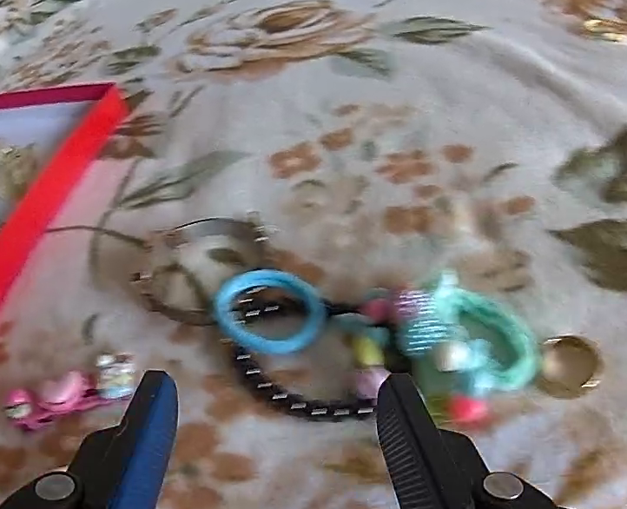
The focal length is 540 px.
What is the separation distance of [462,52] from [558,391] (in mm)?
214

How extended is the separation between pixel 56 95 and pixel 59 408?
26.6 cm

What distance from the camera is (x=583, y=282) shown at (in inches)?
7.06

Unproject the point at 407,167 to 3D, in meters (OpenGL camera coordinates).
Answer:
(0.044, 0.040, -0.244)

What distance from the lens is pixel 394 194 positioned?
235 mm

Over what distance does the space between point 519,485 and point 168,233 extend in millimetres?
212

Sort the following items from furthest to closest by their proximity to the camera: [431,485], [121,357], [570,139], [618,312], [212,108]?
1. [212,108]
2. [570,139]
3. [121,357]
4. [618,312]
5. [431,485]

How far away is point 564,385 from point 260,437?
0.328 ft

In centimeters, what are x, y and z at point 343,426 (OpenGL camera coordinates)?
(1.0, -5.5, -16.4)

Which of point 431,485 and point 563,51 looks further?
point 563,51

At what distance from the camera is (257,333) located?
0.199 m

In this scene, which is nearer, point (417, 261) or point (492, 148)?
point (417, 261)

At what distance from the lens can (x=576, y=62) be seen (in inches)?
10.54

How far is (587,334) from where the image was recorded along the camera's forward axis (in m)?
0.165

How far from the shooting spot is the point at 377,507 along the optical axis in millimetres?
141

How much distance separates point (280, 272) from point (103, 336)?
3.23 inches

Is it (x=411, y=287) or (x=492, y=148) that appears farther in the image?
(x=492, y=148)

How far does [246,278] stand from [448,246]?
0.265 ft

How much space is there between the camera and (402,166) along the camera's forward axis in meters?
0.245

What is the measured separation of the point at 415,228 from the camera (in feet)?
0.719

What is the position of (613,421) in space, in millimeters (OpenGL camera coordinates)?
(94, -52, -141)

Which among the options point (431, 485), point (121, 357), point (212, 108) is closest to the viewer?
point (431, 485)

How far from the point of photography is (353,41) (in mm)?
326
